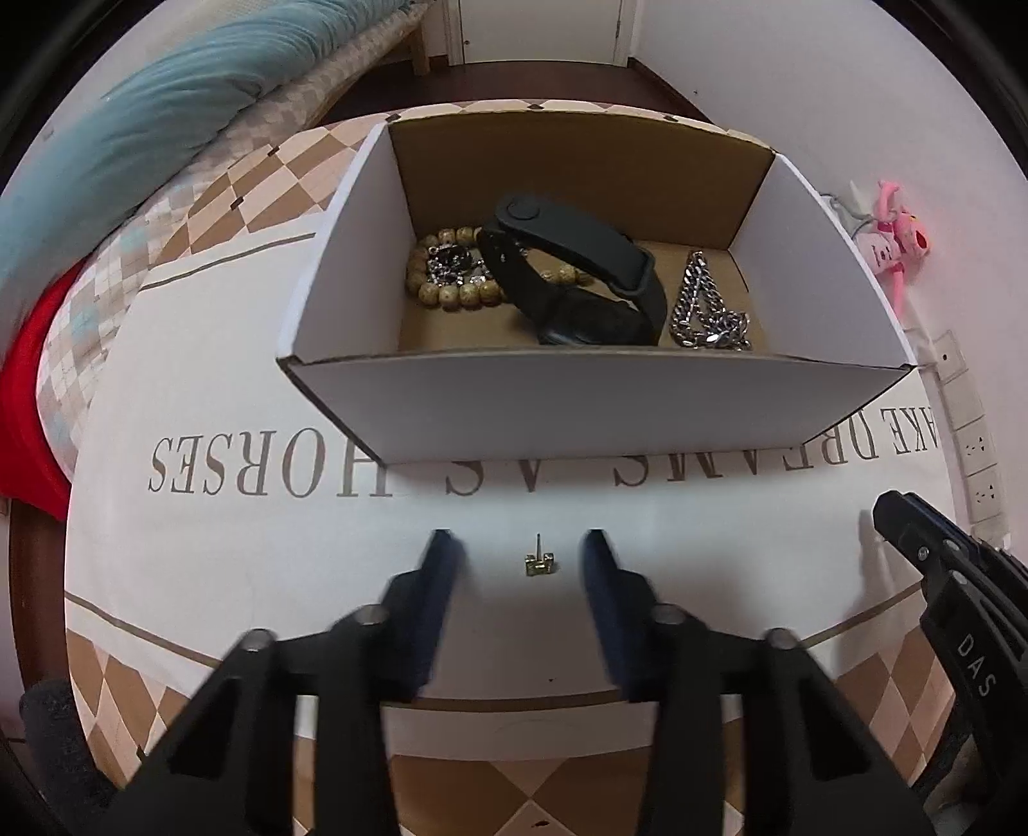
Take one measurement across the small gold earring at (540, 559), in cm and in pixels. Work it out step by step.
Actual span ≈ 1.4 cm
Endpoints: (537, 534), (542, 575)
Apparent span = √((542 - 537)² + (575 - 534)²) = 41 px
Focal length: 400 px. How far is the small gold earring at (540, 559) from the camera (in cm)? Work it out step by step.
Depth = focal length · actual span / apparent span = 400 · 1.4 / 41 = 13.7 cm
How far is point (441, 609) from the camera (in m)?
0.095
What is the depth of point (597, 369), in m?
0.081
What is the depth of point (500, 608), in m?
0.121
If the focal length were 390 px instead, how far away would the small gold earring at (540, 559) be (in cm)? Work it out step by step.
Depth = focal length · actual span / apparent span = 390 · 1.4 / 41 = 13.3 cm
